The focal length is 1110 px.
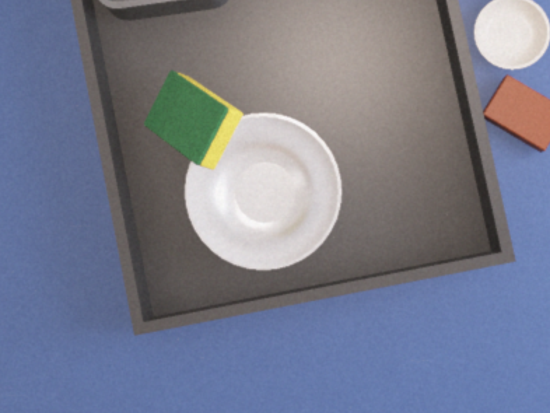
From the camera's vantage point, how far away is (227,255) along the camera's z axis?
1183 mm

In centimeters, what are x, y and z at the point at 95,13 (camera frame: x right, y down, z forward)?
(-20.3, -21.9, 124.1)

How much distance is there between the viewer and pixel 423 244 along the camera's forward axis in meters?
1.222

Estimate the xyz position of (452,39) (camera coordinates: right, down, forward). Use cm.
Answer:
(18.6, -17.5, 116.9)

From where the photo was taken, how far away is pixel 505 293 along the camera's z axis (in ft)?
4.005

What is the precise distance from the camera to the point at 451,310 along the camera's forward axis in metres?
1.223

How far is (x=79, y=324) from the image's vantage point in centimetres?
123.8

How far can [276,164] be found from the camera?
122.6cm

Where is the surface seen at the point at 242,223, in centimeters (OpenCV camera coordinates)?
(-3.6, 1.8, 122.5)

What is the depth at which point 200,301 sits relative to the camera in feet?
4.037

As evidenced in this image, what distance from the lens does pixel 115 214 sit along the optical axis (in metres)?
1.164

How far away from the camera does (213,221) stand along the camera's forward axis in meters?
1.210
